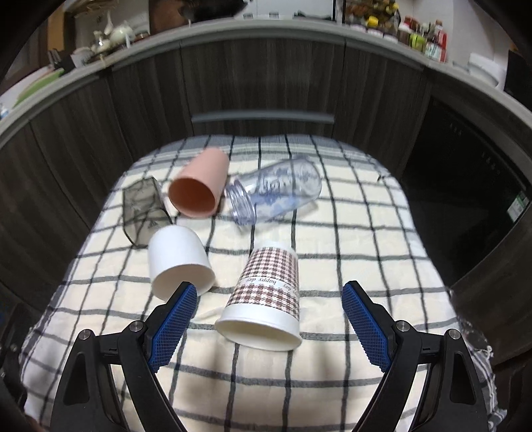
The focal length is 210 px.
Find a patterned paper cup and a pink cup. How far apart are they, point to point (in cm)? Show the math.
Patterned paper cup: at (259, 317), depth ~ 13.5 cm
Pink cup: at (195, 192), depth ~ 28.7 cm
Difference across the image ~ 15.4 cm
Depth difference = 28.7 - 13.5 = 15.2 cm
Total distance = sqrt(difference across the image**2 + depth difference**2) = sqrt(15.4**2 + 15.2**2) = 21.6 cm
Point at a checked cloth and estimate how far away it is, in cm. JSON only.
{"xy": [357, 233], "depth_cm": 27.5}
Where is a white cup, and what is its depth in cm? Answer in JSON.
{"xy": [178, 258], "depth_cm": 17.2}
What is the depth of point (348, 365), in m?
0.16
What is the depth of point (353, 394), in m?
0.14
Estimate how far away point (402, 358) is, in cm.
4.9
